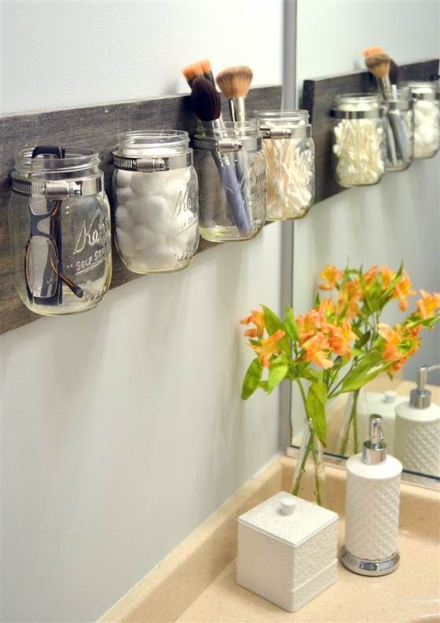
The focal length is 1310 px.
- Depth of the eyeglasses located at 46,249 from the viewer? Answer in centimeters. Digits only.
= 107.3
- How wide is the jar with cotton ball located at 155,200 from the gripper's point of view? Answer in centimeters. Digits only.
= 7.4
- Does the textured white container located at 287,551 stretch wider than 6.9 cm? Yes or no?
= Yes.
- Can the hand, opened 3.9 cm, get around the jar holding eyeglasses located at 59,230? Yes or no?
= No.
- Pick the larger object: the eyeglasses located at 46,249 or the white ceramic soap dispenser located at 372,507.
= white ceramic soap dispenser
